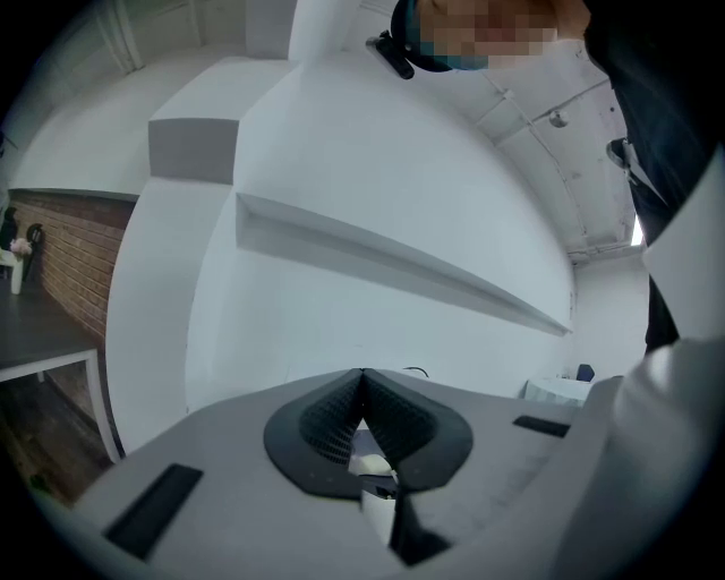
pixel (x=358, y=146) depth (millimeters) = 591
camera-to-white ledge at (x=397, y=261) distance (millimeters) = 817
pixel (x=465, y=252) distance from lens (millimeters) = 735
